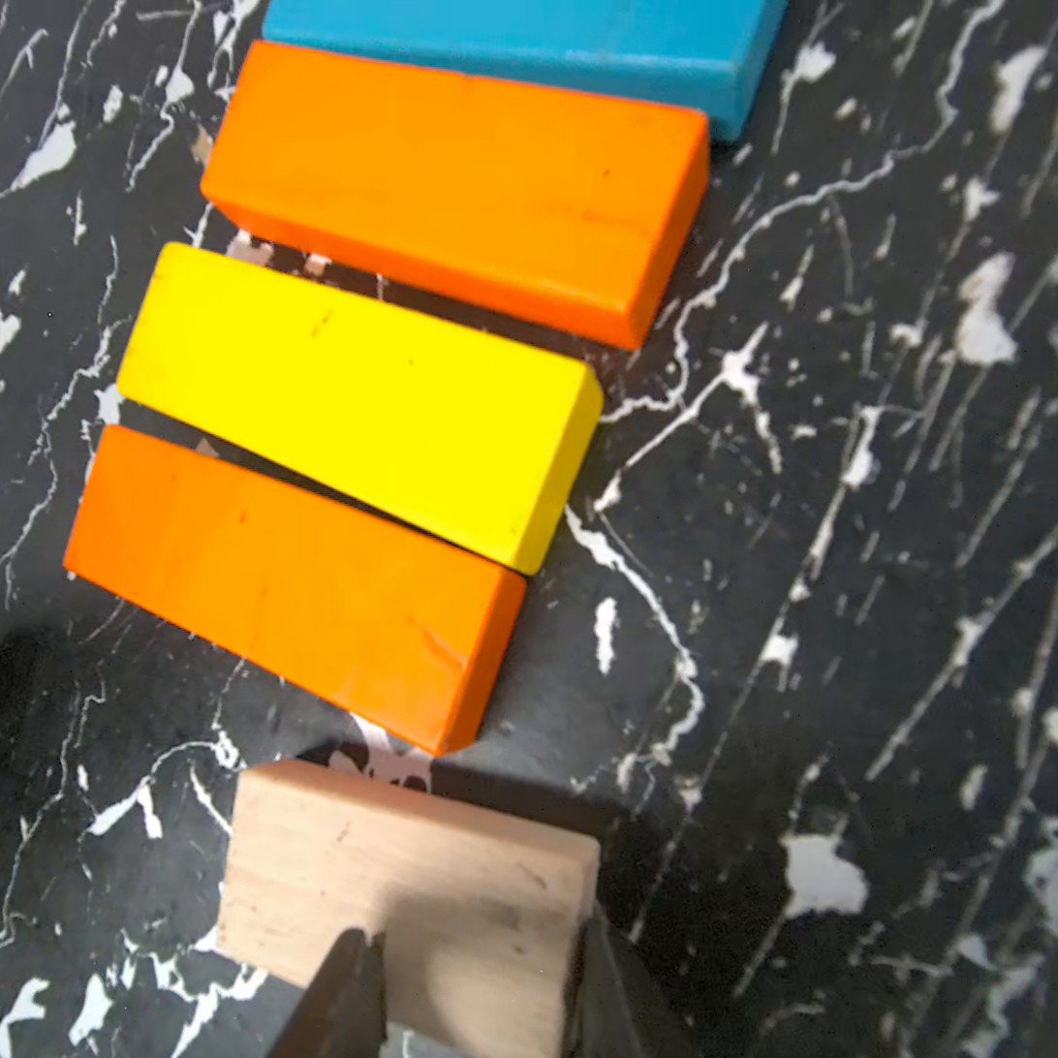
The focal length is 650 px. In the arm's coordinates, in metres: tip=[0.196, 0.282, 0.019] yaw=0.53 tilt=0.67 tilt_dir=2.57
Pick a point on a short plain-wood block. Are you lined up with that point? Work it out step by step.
Short plain-wood block: pixel (386, 865)
Going straight down, the gripper lands at: (489, 960)
Error right in the picture: about -0.013 m
Error up in the picture: about 0.013 m
Picture right, in the arm's axes = (cos(yaw), sin(yaw)) = (cos(0.53), sin(0.53)) = (0.863, 0.506)
Picture up, in the arm's axes = (-sin(yaw), cos(yaw)) = (-0.506, 0.863)
Move = error right * picture right + error up * picture up = -0.013 * (0.863, 0.506) + 0.013 * (-0.506, 0.863) = (-0.018, 0.005) m
Goal = tip + move = (0.196, 0.282) + (-0.018, 0.005) = (0.178, 0.287) m
Length of the move = sqrt((-0.018)^2 + 0.005^2) = 0.019 m
Lined up (within 0.02 m)? 0.019 < 0.02, so yes
